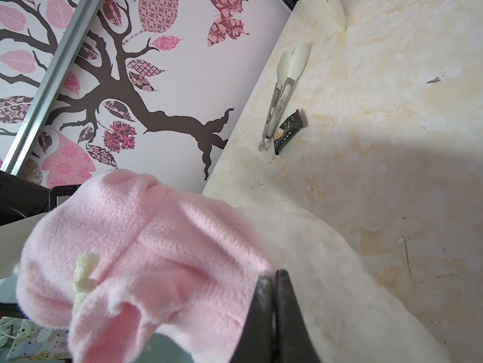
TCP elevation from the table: 18.0 cm
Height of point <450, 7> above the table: 0.0 cm
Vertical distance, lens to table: 25.0 cm
